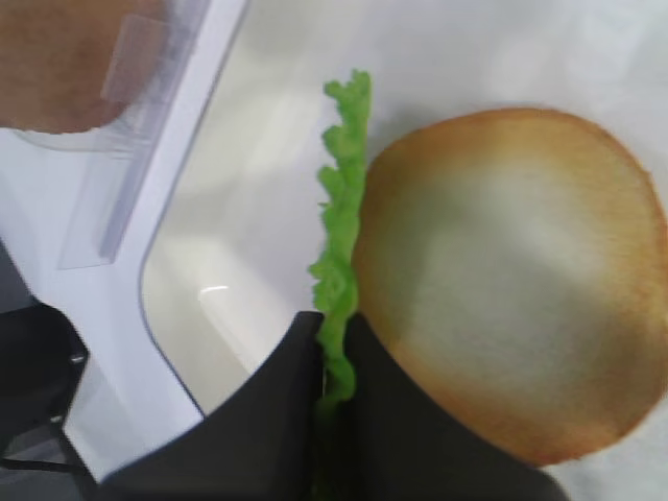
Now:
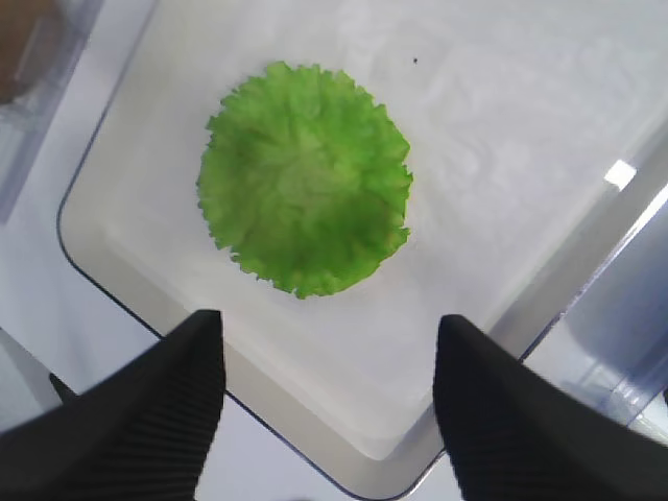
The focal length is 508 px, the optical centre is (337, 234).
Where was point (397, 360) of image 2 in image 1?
out of view
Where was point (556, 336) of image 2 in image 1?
out of view
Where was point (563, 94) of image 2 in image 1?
out of view
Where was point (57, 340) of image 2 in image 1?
[158, 412]
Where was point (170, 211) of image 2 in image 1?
[278, 282]
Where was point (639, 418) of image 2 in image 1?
out of view
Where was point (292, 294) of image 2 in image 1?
hidden
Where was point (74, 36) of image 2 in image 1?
[179, 36]
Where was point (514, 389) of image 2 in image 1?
on the gripper
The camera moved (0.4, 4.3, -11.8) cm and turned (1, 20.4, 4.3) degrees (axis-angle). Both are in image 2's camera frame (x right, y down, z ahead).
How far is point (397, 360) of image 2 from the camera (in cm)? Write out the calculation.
Match in image 1: out of view, so can't triangulate
Depth ≈ 28.2 cm
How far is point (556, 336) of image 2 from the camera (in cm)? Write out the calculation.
Match in image 1: out of view, so can't triangulate
Depth ≈ 25.9 cm
